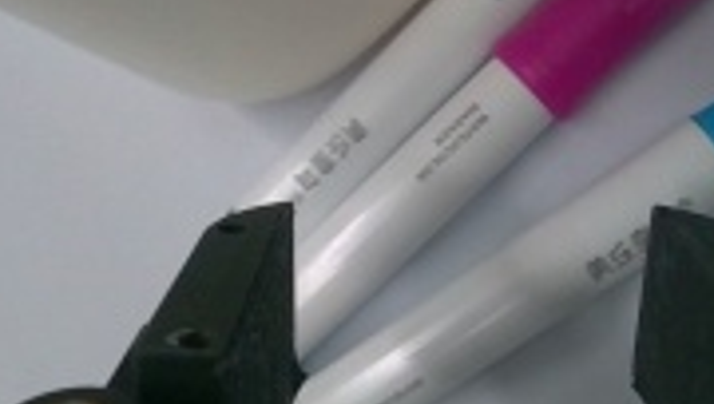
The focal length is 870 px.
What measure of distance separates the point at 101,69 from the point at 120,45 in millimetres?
63

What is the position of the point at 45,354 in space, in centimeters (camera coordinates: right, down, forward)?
(-6.5, 3.2, 18.2)

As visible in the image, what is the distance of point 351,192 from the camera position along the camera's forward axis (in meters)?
0.148

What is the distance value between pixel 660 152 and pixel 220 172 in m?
0.085

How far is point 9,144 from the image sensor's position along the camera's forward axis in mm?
198

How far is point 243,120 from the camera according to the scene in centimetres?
17.4

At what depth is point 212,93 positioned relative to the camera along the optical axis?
154 millimetres

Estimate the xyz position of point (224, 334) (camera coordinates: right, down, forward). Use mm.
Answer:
(-11, 11, 74)

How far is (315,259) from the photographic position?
0.485 feet

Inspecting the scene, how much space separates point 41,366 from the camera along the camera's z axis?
0.182 metres

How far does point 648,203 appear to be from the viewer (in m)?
0.129

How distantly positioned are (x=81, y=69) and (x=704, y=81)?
0.428 ft

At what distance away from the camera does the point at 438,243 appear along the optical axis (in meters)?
0.151

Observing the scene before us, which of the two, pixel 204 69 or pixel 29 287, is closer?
pixel 204 69

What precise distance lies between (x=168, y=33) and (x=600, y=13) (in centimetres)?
6.7

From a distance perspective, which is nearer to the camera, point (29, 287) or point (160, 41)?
point (160, 41)

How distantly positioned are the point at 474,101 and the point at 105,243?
0.086m

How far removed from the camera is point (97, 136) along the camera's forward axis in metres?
0.188

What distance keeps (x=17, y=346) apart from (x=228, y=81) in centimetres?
8.1

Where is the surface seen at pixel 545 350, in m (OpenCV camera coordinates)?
(0.031, 0.025, 0.141)

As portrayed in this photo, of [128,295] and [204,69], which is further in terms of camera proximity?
[128,295]
